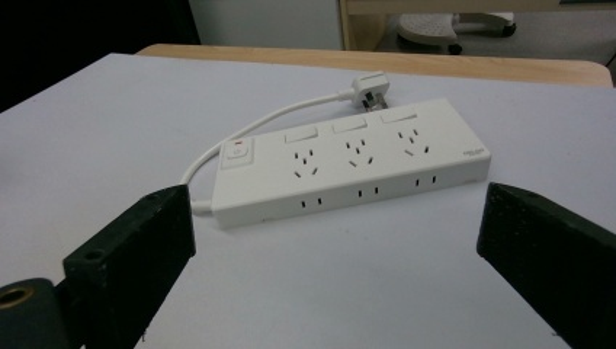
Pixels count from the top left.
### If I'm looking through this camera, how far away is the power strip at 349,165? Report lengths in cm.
Roughly 24.7 cm.

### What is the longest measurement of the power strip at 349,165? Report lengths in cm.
21.2 cm end to end.

